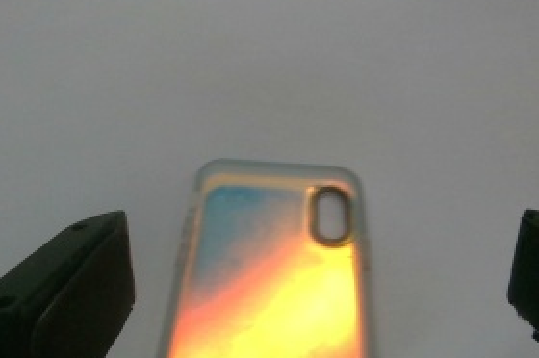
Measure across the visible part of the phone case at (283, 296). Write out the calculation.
True size ≈ 8.0 cm
Opposite edges: (172, 296), (370, 296)
Size in the image = 370 - 172 = 198 px
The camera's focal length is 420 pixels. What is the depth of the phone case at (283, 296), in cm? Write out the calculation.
Distance = focal length × true size / size in the image = 420 × 8.0 / 198 = 17.0 cm
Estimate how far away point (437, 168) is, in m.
0.218
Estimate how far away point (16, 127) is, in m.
0.212
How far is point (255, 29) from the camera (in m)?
0.281
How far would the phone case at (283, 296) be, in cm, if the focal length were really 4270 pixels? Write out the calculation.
Distance = focal length × true size / size in the image = 4270 × 8.0 / 198 = 172.5 cm
